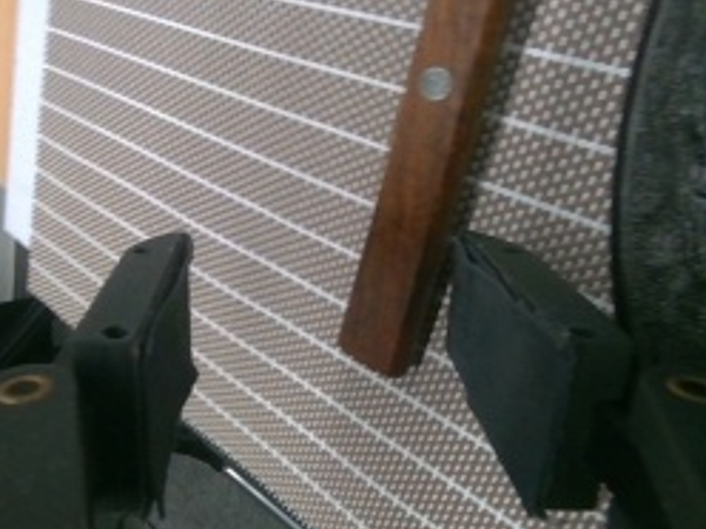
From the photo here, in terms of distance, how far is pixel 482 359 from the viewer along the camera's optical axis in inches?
3.73

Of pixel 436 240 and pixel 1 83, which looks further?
pixel 1 83

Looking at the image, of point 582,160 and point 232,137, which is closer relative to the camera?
point 582,160

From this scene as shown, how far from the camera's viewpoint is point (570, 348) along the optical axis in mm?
74

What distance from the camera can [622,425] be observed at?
0.071m

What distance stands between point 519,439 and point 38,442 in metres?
0.059

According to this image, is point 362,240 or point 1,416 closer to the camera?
point 1,416

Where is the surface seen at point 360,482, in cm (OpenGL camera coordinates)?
(0.1, -5.3, -15.5)

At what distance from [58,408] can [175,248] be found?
0.127 feet

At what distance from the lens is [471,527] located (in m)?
0.140

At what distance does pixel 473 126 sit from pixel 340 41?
4.0 cm

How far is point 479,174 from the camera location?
0.124 metres

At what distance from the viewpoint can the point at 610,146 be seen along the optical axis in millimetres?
111

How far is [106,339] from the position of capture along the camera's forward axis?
0.231 ft

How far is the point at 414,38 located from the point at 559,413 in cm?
8.1

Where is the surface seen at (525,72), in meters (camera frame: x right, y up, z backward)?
(0.031, 0.035, -0.116)

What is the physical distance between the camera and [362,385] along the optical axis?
0.149m

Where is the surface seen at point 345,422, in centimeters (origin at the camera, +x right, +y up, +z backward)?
(-0.2, -3.9, -15.4)

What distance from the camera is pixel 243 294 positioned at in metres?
0.167

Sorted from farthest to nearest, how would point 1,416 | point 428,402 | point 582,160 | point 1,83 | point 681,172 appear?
1. point 1,83
2. point 428,402
3. point 582,160
4. point 681,172
5. point 1,416

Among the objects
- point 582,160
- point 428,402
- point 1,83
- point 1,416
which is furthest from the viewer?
point 1,83
